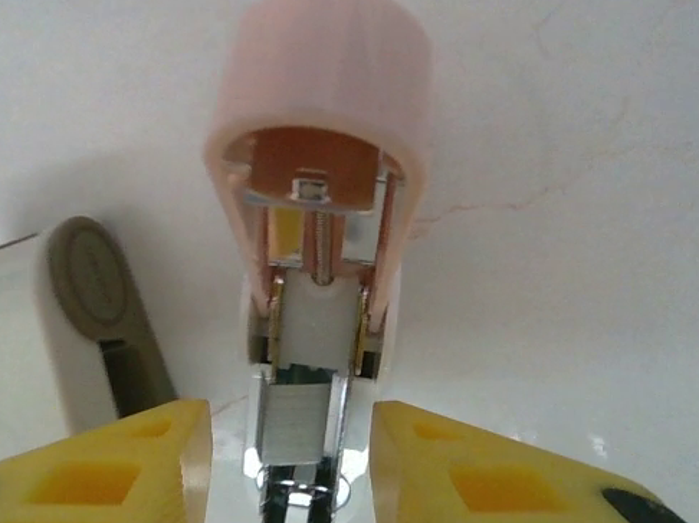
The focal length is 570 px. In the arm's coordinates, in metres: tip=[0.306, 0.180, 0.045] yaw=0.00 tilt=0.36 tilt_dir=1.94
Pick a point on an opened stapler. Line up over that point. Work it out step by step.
Opened stapler: at (322, 69)
Spot straight below the gripper: (298, 401)
Offset right in the picture ≈ 0.007 m
Offset up in the picture ≈ 0.052 m
Picture right, in the arm's axes = (cos(yaw), sin(yaw)) = (cos(0.00), sin(0.00)) = (1.000, 0.000)
Picture up, in the arm's axes = (-sin(yaw), cos(yaw)) = (0.000, 1.000)
Move = offset right * picture right + offset up * picture up = 0.007 * (1.000, 0.000) + 0.052 * (0.000, 1.000) = (0.007, 0.052) m
Goal = tip + move = (0.306, 0.180) + (0.007, 0.052) = (0.313, 0.232) m
Distance to move = sqrt(0.007^2 + 0.052^2) = 0.052 m
Lined up to begin with (within 0.02 m)? 0.052 >= 0.02, so no
